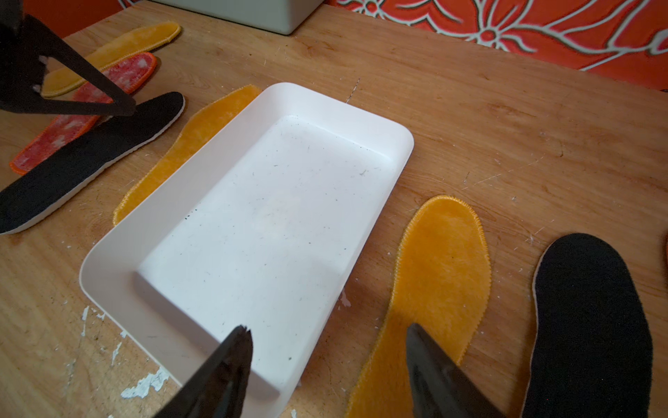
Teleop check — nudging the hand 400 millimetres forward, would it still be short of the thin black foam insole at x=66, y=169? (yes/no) No
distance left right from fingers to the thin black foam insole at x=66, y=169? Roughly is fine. Left: 304 millimetres
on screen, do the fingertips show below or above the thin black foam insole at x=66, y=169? Below
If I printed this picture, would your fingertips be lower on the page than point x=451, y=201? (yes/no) Yes
